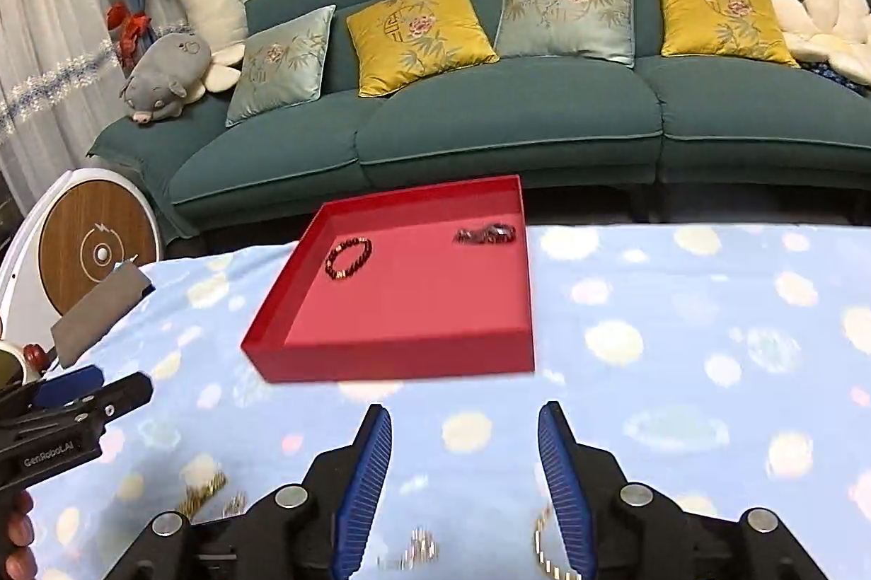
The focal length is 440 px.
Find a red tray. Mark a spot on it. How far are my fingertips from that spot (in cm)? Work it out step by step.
Where the fingertips would meet: at (465, 419), depth ≈ 12.9 cm
Red tray: at (432, 304), depth ≈ 40.7 cm
Ahead = object depth − fingertip depth = 40.7 − 12.9 = 27.8 cm
Right of the fingertips ≈ -2.9 cm
Down from the fingertips ≈ -3.1 cm
Total distance = √(ahead² + right² + down²) = √(27.8² + (-2.9)² + (-3.1)²) = 28.1 cm
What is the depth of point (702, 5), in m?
0.91
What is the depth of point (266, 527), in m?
0.07
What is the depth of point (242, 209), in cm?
116.7
